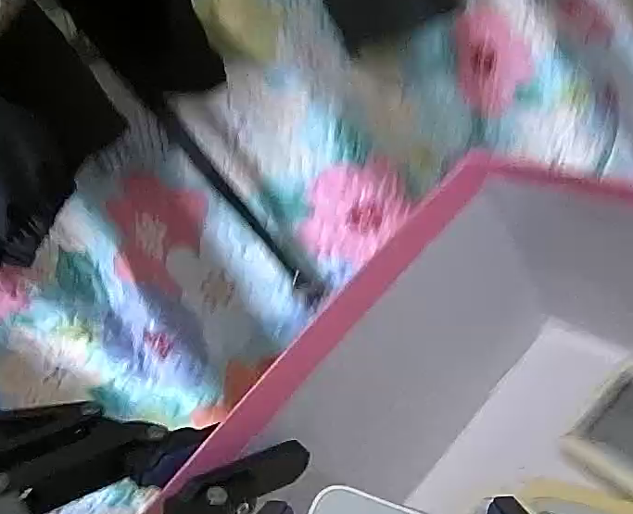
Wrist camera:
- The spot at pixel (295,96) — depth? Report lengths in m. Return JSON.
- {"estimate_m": 0.775}
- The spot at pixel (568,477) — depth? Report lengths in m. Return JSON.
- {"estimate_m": 0.267}
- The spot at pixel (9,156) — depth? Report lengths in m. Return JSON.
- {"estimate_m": 0.461}
